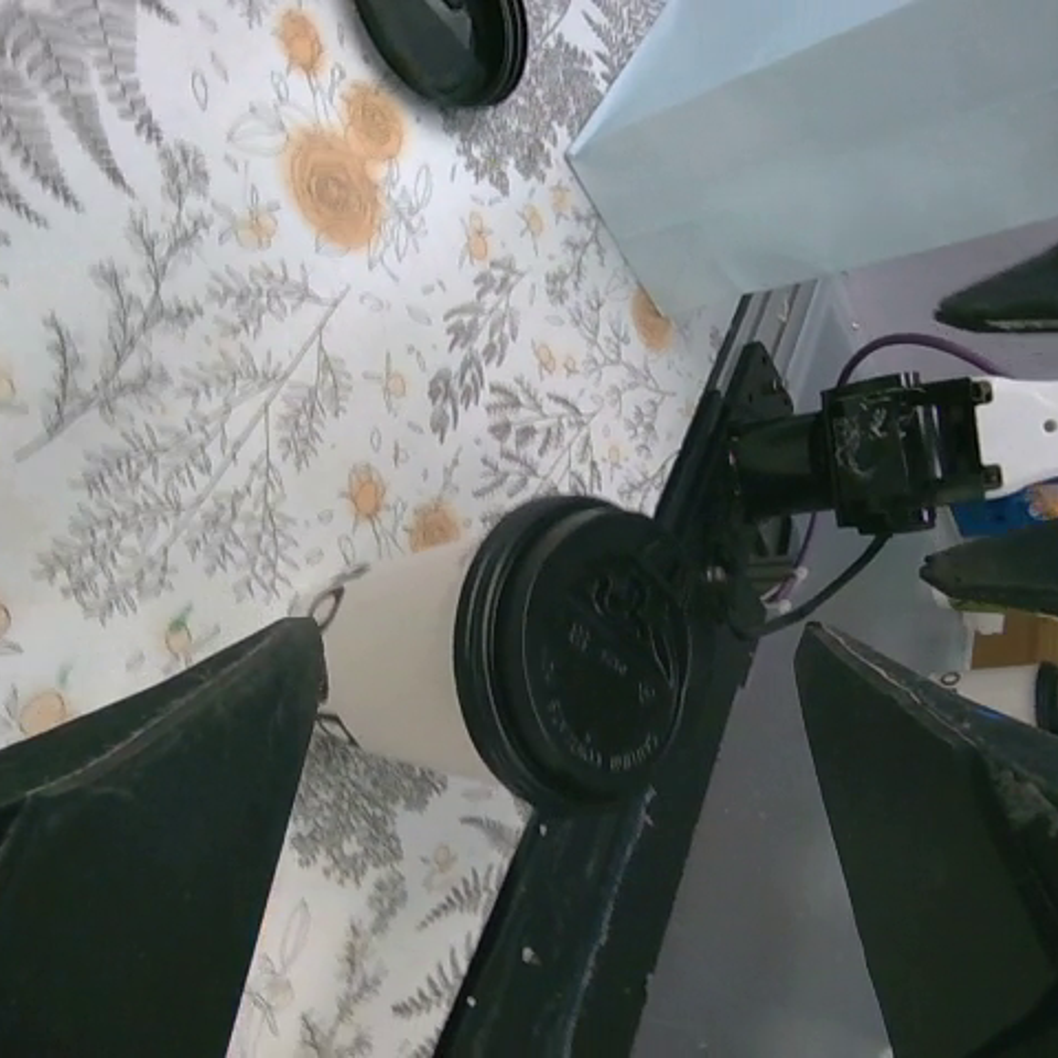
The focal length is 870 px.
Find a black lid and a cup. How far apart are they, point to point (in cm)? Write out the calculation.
Black lid: at (571, 622), depth ≈ 22.7 cm
Cup: at (523, 655), depth ≈ 21.3 cm
Gap in the image plane ≈ 1.4 cm
Depth gap = 22.7 − 21.3 = 1.4 cm
Straight-line distance = √(gap in the image plane² + depth gap²) = √(1.4² + 1.4²) = 2.0 cm
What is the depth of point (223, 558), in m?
0.28
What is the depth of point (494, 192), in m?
0.41
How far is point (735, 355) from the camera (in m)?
0.58
